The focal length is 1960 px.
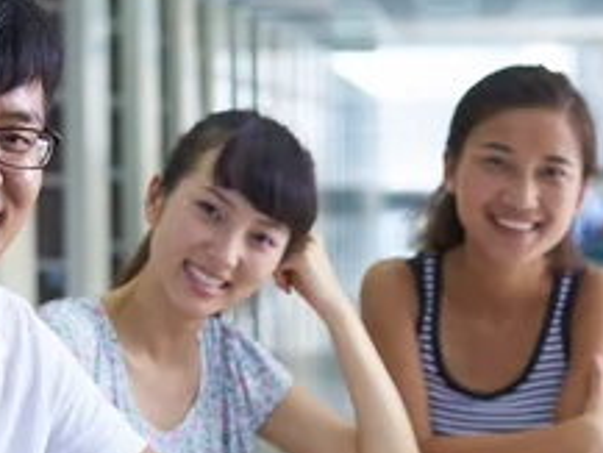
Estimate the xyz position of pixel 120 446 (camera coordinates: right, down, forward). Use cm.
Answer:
(-17, 20, 181)

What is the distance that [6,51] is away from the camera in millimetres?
1563

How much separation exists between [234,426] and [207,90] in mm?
10158

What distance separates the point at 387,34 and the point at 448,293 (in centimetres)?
987

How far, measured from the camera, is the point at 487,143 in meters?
2.76

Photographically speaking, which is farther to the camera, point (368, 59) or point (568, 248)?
point (368, 59)

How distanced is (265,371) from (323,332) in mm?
301

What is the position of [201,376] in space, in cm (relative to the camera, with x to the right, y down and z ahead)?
(-12, 17, 228)

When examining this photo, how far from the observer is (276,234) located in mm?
2261

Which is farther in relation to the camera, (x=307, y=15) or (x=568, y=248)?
(x=307, y=15)

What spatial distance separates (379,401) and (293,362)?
550cm

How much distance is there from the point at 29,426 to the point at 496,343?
1184mm

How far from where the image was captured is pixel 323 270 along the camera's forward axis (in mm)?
2492

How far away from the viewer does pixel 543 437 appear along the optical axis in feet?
8.08

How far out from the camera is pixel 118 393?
7.08 feet

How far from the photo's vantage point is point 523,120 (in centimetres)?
275

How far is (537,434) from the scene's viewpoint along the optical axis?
2.47 m

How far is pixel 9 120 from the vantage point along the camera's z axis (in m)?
1.58

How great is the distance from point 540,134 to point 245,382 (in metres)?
0.66

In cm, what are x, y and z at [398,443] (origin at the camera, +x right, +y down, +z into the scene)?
(12, 27, 244)
